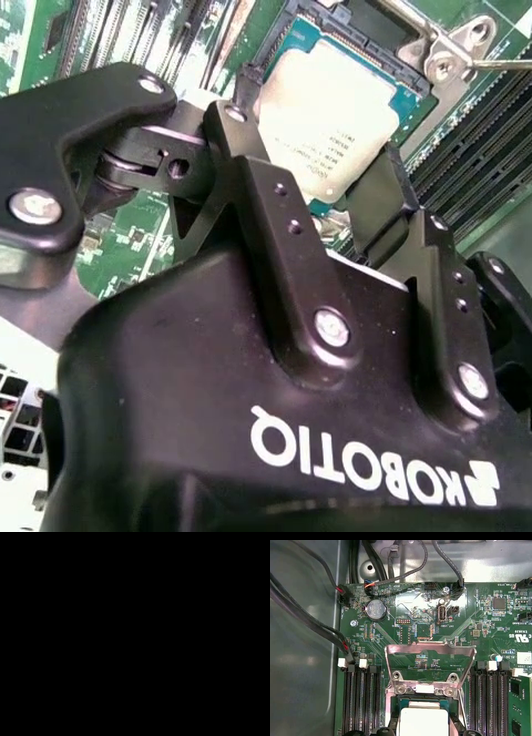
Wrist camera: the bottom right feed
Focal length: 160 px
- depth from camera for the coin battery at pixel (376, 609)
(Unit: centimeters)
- Its depth is about 16.4 cm.
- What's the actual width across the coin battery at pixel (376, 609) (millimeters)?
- Probably around 22 mm.
